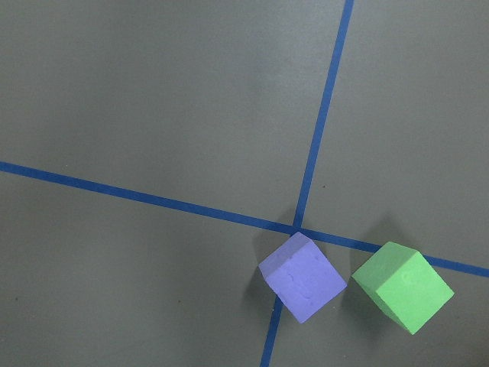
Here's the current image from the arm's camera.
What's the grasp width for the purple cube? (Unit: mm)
60

